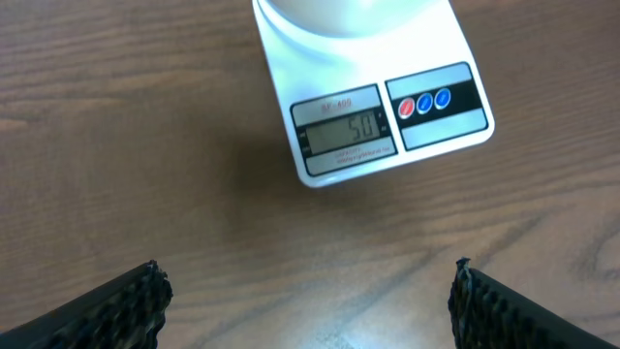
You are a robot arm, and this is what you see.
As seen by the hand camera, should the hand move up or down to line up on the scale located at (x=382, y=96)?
Up.
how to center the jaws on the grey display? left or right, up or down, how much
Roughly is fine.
Right 1 in, up 0 in.
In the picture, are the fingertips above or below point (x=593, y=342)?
Above.
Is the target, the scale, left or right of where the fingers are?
Right.
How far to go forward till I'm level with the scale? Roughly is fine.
6 in.
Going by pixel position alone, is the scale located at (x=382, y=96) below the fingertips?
No.
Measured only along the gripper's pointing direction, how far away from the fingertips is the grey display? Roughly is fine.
6 in.
